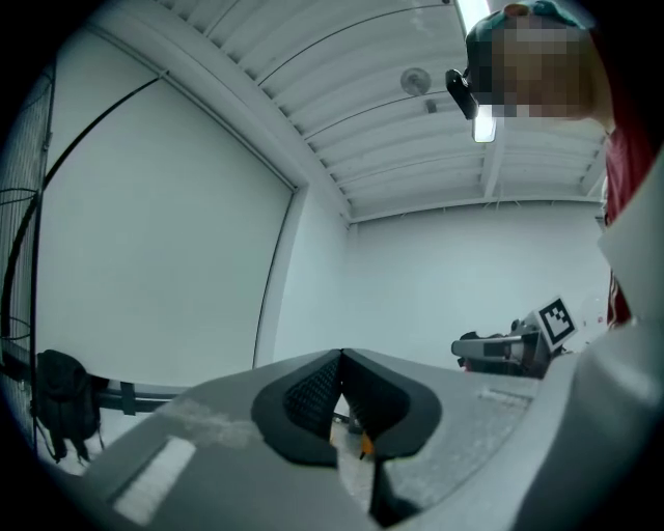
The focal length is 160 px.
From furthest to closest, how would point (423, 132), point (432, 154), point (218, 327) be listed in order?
point (432, 154) > point (423, 132) > point (218, 327)

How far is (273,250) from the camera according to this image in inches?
55.18

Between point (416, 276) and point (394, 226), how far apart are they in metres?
0.773

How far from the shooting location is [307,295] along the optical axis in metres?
1.445

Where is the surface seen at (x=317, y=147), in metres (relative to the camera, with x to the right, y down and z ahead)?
(-0.193, -1.346, 1.523)

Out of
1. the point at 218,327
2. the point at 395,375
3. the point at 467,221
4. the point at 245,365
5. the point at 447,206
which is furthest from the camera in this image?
the point at 447,206

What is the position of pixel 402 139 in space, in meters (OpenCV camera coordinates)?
(0.689, -1.306, 1.277)

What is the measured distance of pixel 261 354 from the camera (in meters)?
1.071

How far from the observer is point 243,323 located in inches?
42.13

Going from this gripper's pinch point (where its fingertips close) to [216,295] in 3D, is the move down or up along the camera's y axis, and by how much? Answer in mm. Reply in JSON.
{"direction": "down", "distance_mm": 148}

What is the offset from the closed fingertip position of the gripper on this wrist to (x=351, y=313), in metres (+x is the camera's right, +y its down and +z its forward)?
(0.198, 0.553, 1.823)

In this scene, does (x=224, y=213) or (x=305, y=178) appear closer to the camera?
(x=224, y=213)

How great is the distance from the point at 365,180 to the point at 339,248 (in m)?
0.947

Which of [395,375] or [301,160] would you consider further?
[301,160]

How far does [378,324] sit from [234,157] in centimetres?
224.3

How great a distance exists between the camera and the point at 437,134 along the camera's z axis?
112.2cm

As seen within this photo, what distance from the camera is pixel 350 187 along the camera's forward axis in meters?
1.976

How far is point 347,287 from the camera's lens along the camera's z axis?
82.28 inches

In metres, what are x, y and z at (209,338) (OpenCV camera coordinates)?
(-0.848, 0.490, 0.832)

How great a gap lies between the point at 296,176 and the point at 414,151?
52.29 inches

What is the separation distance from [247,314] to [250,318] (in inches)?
1.75

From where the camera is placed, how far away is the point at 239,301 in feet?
3.504

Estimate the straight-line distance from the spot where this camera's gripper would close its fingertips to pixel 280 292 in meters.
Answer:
1.193

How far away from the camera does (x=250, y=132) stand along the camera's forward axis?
3.537ft

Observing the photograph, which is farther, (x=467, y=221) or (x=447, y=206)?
(x=447, y=206)

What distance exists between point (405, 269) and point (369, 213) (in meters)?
0.933

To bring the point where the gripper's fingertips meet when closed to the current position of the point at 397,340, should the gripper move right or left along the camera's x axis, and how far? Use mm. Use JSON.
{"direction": "right", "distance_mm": 689}
